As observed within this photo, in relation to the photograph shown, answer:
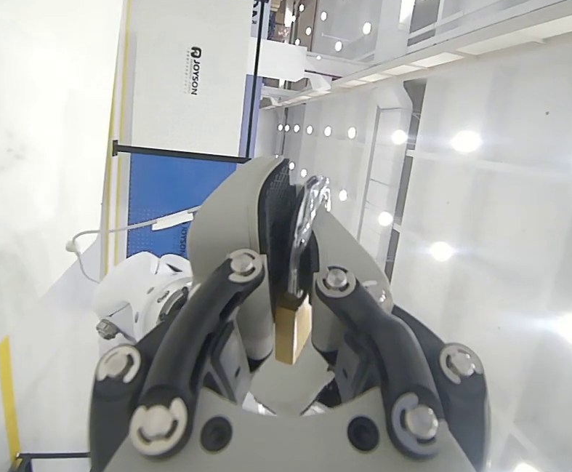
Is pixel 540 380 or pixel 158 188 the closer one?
pixel 158 188

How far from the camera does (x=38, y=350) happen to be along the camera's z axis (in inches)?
82.15

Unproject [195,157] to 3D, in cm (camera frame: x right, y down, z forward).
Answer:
(-80.5, -69.9, 306.8)

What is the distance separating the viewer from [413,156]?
5.29 meters

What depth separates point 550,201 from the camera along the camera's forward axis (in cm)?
375.4

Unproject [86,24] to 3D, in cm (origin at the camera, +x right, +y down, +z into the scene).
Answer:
(-26.4, -27.6, 42.4)

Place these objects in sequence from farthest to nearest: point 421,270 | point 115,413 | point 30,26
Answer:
point 421,270 → point 30,26 → point 115,413

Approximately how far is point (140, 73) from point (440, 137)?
13.348 ft

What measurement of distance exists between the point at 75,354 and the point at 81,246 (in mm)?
2625

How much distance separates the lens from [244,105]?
299.6 cm

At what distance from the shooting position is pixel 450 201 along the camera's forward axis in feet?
15.75

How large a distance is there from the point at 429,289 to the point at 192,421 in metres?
5.59

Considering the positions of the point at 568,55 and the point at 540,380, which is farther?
the point at 540,380

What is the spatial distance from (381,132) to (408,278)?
2.42 m

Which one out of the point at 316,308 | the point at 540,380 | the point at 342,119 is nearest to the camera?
the point at 316,308

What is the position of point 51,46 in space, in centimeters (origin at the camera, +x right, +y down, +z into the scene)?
(-25.2, -20.1, 34.8)

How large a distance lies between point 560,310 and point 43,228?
4.83 m

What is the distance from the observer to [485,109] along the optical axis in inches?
169.24

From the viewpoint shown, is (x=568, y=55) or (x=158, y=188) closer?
(x=158, y=188)

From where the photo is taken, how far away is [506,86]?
403.9 cm

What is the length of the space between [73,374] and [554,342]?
15.655 feet

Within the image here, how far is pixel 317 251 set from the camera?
110 mm

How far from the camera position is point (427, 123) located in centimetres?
502.8
